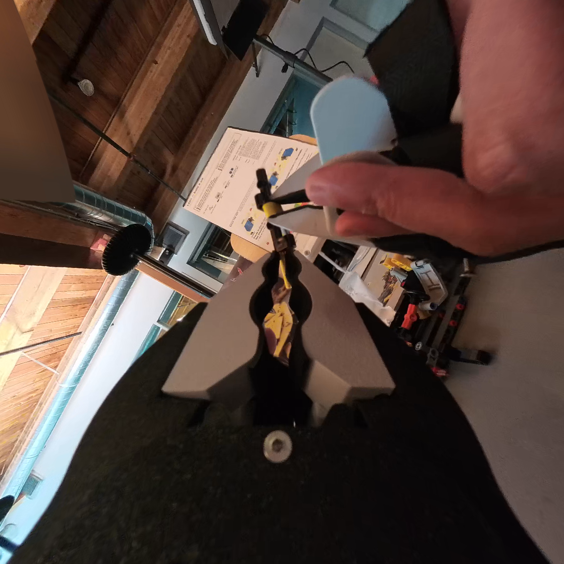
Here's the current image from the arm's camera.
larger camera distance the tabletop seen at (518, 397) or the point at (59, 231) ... point at (59, 231)
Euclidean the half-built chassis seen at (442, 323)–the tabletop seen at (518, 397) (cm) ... 7.8
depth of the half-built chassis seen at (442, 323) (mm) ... 207
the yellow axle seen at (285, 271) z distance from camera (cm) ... 12.7
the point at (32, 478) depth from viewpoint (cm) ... 396.2
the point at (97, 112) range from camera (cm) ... 254.5
